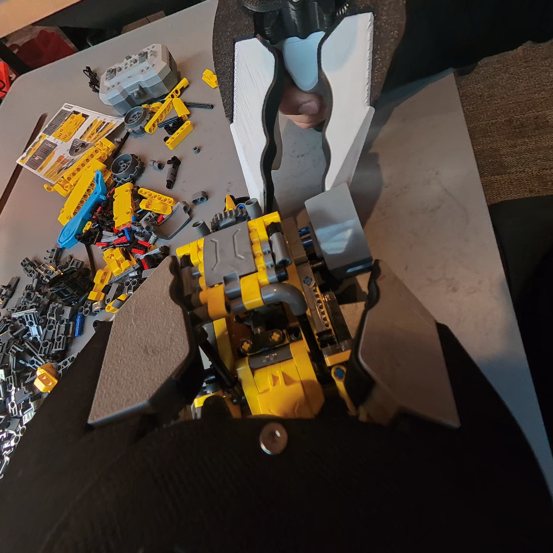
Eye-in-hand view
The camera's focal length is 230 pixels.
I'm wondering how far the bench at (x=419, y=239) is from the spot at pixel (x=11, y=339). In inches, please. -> 15.5
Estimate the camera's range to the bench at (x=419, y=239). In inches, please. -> 6.7
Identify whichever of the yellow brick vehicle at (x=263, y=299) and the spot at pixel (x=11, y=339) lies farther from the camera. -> spot at pixel (x=11, y=339)
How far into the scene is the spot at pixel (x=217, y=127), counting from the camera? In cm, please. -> 27.0
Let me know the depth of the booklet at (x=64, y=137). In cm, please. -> 35.9
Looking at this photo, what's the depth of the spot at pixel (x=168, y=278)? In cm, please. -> 10.5
